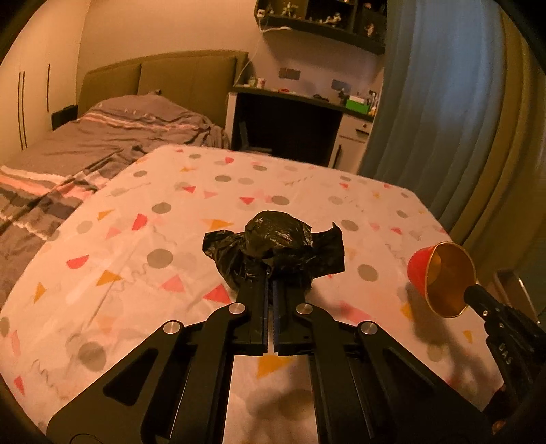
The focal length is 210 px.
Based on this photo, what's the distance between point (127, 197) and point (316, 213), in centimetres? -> My estimate is 32.6 cm.
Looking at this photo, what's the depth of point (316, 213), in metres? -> The camera is 0.346 m from point (316, 213).
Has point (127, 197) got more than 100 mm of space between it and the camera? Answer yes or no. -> yes
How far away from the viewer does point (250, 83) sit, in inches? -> I'd say 51.9 in.
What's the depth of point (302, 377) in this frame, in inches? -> That's 5.4 in.
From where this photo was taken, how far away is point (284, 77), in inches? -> It's roughly 57.5 in from the lens.
